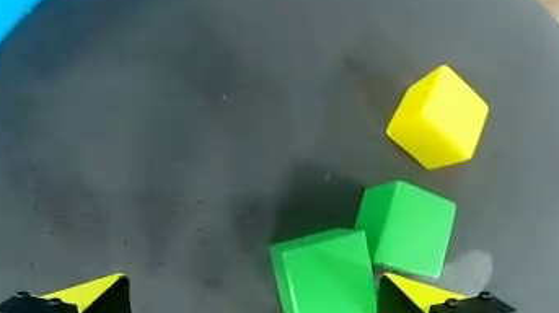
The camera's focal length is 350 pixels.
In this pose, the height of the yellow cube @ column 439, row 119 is 2.9 centimetres.
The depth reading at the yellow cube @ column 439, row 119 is 12.0 centimetres.
